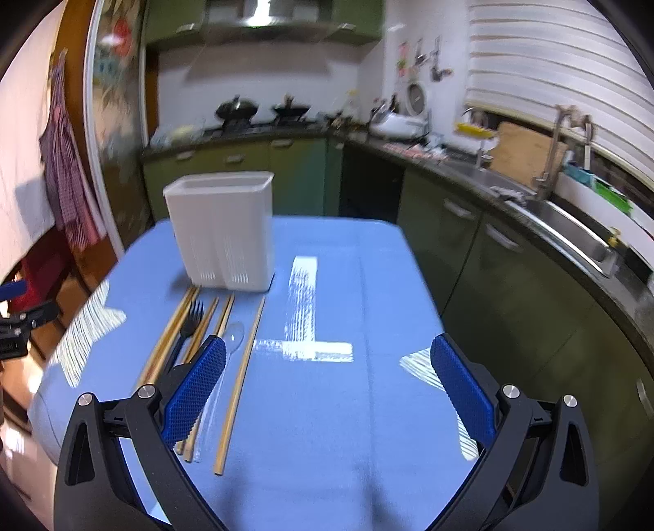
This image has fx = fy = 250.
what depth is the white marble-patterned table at I can't spot any white marble-patterned table.
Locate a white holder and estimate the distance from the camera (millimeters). (223, 229), 288 millimeters
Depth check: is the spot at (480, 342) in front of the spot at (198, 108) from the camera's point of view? yes
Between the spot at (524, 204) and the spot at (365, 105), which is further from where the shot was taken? the spot at (365, 105)
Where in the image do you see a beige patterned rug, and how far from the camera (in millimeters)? I can't spot any beige patterned rug.
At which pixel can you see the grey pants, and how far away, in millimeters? I'd need a view that shows the grey pants, and this one doesn't.
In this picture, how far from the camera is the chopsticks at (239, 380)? about 251 millimeters
